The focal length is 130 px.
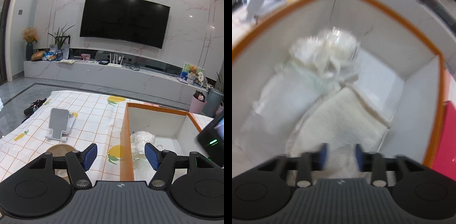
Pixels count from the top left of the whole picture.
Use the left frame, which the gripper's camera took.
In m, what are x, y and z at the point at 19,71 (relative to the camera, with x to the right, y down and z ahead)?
(-1.695, -0.741, 1.834)

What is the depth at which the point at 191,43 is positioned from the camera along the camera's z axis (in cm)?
143.0

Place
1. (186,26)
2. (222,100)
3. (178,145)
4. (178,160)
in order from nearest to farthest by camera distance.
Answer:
(178,160) < (178,145) < (186,26) < (222,100)

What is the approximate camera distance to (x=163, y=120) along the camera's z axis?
373 millimetres

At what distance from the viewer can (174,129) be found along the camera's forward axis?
1.267 ft

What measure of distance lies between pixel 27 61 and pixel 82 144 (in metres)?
2.134

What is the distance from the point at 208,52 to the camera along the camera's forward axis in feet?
4.665

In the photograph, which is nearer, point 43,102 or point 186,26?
point 43,102

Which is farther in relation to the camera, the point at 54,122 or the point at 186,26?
the point at 186,26

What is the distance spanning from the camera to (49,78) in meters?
1.805

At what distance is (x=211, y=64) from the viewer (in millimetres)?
1503

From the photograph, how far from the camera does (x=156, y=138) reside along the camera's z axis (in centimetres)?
39.3

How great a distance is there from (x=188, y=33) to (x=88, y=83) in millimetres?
1638

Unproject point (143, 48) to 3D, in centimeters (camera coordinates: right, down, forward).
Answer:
(42.4, -90.4, 162.5)

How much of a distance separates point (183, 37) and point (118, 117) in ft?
5.762

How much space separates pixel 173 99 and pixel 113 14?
4.748ft

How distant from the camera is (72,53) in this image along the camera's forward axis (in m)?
1.814

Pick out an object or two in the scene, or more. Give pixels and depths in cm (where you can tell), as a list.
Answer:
- checked cloth (94, 117): 44.7 cm
- box (125, 138)
- tan bowl (60, 151): 22.4 cm
- grey phone stand (59, 123): 33.9 cm
